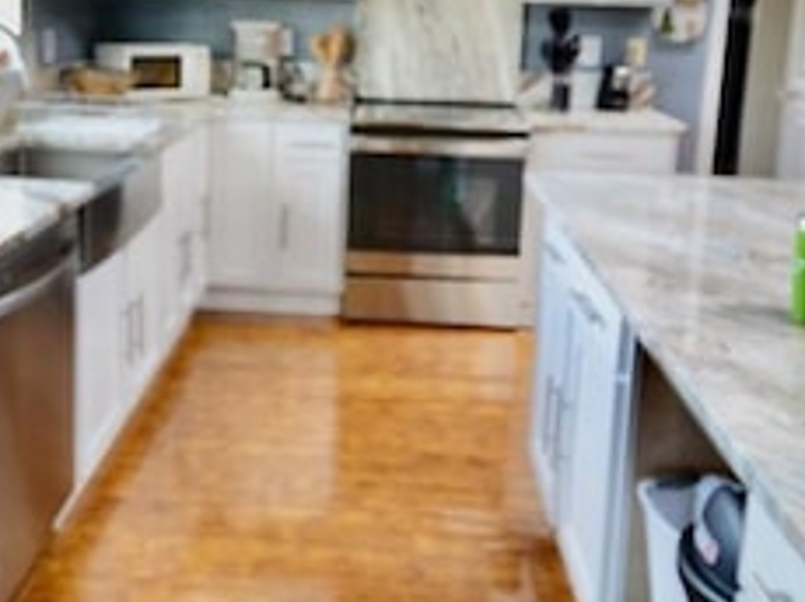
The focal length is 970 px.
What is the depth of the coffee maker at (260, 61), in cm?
468.8
